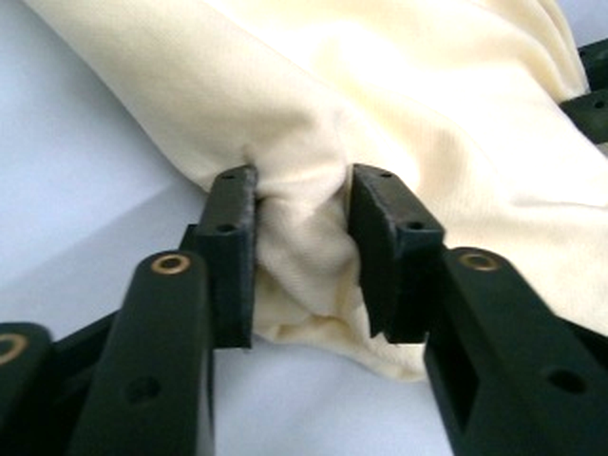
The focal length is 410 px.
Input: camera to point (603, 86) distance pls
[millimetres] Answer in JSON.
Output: {"estimate_mm": 184}
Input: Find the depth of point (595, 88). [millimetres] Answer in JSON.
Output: {"estimate_mm": 186}
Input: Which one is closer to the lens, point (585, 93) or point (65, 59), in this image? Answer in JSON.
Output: {"estimate": "point (65, 59)"}
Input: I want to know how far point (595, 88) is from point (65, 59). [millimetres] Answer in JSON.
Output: {"estimate_mm": 210}
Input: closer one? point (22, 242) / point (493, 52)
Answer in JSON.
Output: {"estimate": "point (22, 242)"}
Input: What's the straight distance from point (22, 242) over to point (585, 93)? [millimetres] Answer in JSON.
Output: {"estimate_mm": 215}
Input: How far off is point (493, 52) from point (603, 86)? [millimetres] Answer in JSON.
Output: {"estimate_mm": 54}
